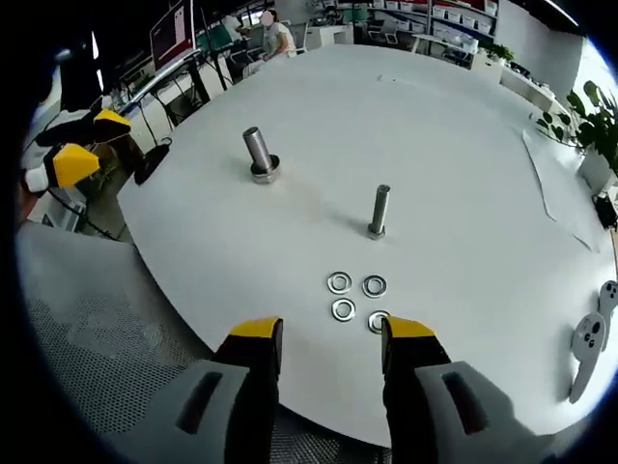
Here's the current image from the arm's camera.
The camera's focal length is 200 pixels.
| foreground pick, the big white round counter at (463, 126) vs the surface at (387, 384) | The surface at (387, 384). |
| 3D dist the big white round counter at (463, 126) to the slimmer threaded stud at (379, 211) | 0.29 metres. |
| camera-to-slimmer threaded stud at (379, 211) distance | 0.15 metres. |
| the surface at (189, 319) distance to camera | 0.16 metres. |
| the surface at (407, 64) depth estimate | 0.48 metres. |
